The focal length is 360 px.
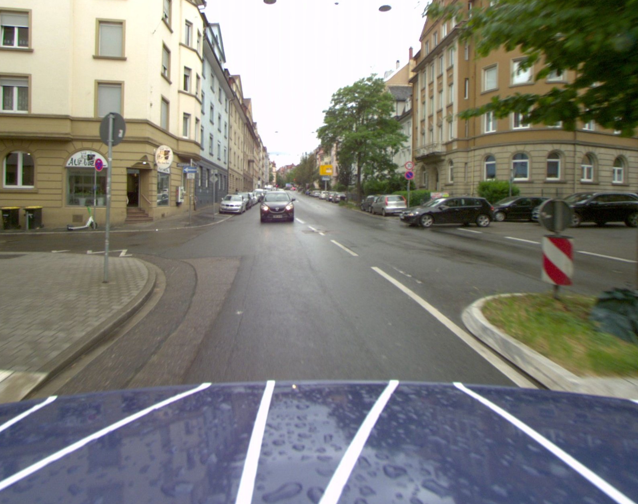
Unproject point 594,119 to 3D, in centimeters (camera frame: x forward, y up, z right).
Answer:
(405, 141, 283)

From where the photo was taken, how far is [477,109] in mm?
29013

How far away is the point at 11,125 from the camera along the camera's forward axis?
584 inches

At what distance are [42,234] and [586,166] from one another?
3412cm

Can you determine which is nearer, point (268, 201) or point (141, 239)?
point (141, 239)

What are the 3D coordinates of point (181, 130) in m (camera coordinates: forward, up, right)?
(22.16, 7.95, -9.11)

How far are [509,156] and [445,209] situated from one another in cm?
1339

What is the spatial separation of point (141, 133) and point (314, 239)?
10924mm

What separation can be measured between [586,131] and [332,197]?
50.6 metres

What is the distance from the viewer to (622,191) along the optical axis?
29855 mm

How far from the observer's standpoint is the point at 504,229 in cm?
1825

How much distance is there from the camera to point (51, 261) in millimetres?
9005

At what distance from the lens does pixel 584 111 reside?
398 cm

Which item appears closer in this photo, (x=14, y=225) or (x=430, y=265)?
(x=430, y=265)

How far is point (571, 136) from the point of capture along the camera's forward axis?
393cm

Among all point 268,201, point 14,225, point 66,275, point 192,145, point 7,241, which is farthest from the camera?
point 192,145

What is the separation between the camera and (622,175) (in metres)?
30.3

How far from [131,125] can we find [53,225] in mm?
6237

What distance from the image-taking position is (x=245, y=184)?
6510 centimetres

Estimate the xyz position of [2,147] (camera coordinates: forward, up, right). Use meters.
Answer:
(15.21, 4.96, -15.34)

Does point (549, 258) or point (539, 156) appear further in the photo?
point (539, 156)

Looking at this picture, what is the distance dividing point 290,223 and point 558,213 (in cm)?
1230

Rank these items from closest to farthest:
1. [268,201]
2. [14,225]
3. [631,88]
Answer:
[631,88]
[14,225]
[268,201]
